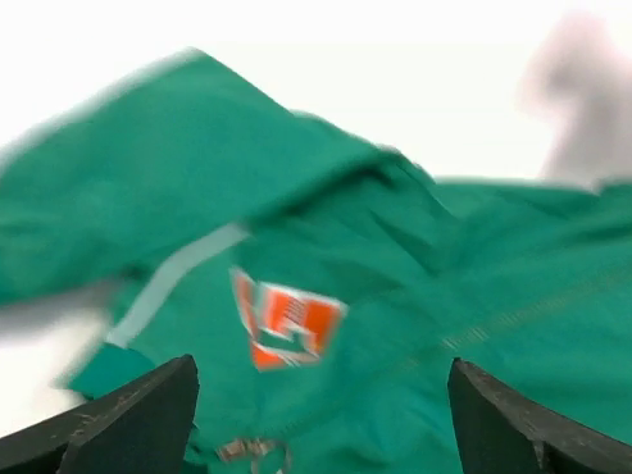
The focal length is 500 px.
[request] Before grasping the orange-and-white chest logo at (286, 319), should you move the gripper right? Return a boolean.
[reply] False
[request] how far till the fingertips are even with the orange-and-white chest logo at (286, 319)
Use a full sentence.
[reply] The remaining forward travel before the fingers are even with the orange-and-white chest logo at (286, 319) is 0.125 metres.
